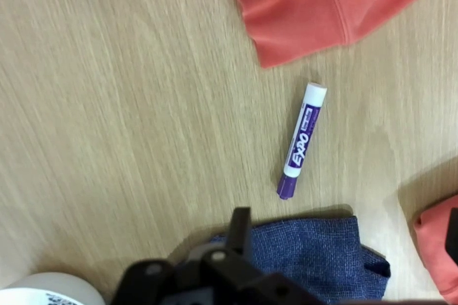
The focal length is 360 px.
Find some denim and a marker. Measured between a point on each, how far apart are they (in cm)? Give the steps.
Denim: pixel (310, 252), depth ≈ 41.1 cm
Marker: pixel (300, 142), depth ≈ 33.9 cm
Gap in the image plane ≈ 11.8 cm
Depth gap = 41.1 - 33.9 = 7.2 cm
Distance = √(gap in the image plane² + depth gap²) = √(11.8² + 7.2²) = 13.8 cm
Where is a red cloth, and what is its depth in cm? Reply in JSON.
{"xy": [302, 30], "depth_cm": 30.2}
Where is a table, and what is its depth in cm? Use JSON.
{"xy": [123, 124], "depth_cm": 33.7}
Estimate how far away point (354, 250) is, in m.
0.40
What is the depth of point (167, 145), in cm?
34.9
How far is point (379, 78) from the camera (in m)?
0.34
